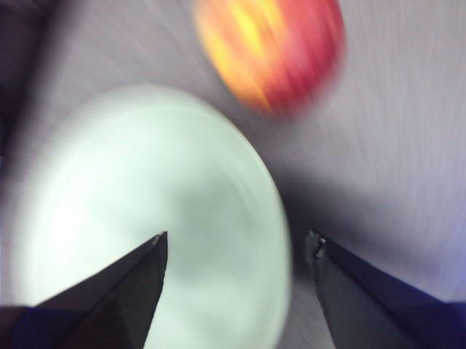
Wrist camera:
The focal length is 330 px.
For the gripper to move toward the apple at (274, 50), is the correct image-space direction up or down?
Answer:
up
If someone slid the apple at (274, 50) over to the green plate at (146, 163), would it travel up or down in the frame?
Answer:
down
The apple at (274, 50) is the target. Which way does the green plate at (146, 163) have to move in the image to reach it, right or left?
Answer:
right
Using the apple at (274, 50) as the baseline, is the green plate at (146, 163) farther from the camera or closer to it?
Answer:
farther
